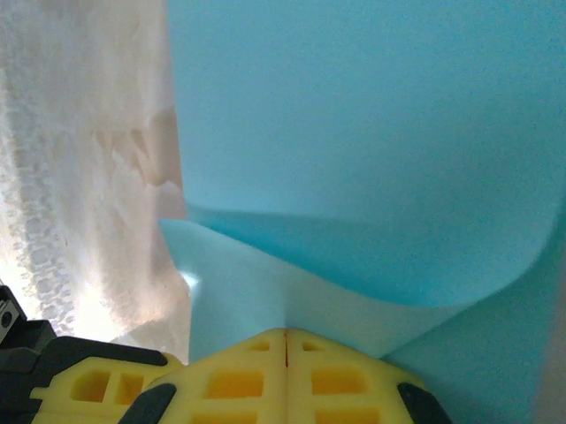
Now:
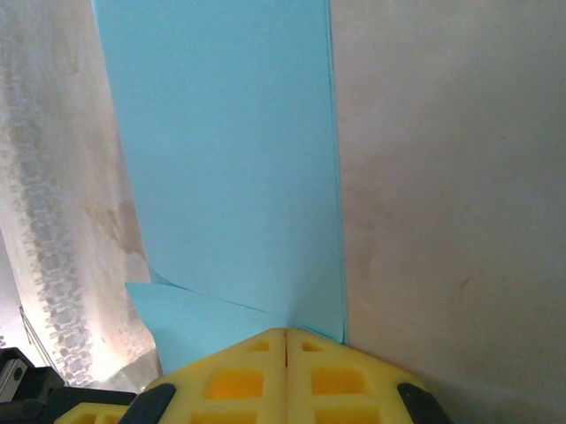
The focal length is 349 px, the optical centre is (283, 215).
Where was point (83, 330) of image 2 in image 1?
[75, 292]
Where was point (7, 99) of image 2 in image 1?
out of view
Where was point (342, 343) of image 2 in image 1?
moved
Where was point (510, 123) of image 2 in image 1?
out of view
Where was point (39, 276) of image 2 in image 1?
[22, 230]
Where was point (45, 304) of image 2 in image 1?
[27, 263]
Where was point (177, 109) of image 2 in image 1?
out of view
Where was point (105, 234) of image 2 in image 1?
[123, 164]
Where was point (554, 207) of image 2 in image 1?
out of view
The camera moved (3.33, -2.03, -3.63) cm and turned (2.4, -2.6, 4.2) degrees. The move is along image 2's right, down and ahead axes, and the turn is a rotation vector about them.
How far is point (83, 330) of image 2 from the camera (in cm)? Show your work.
In image 1: (75, 292)
Lens distortion: small
Corrected for the turn = (75, 292) rotated by (-2.4, 2.6, -4.2) degrees = (100, 320)
Shift in x = 100 - 83 = 17 px
Pixels from centre = 100 - 283 = -183 px
Depth = (focal length · move right - pixels from centre · move ahead) / shift = (349 · 3.33 - (-183) · (-3.63)) / 17 = (1162.17 - 664.29) / 17 = 497.88 / 17 = 29.3 cm
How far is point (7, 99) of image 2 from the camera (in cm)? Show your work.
In image 1: out of view, so can't triangulate
Depth by eye ≈ 27.4 cm
